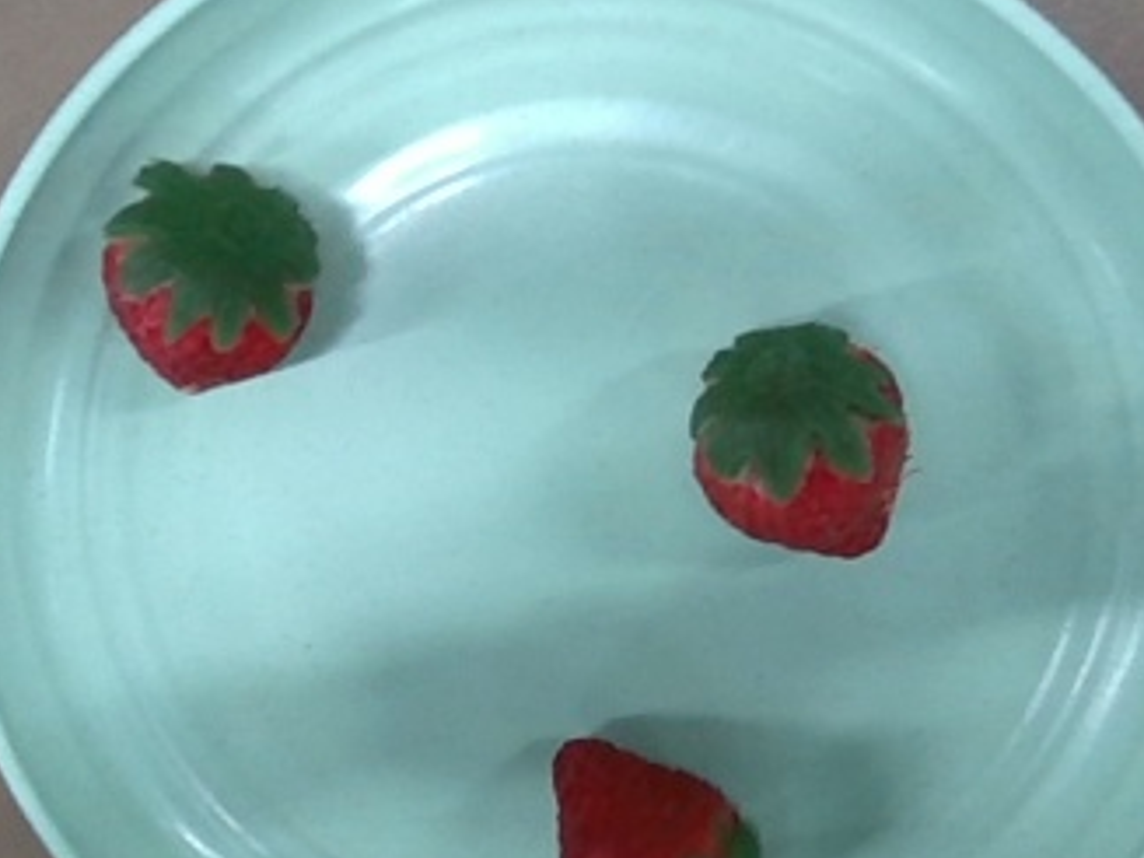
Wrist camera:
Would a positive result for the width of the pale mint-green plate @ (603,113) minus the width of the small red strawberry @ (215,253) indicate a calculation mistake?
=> no
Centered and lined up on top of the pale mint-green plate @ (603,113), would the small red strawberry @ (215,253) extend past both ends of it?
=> no
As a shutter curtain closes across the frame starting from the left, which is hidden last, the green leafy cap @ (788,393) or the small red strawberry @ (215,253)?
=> the green leafy cap
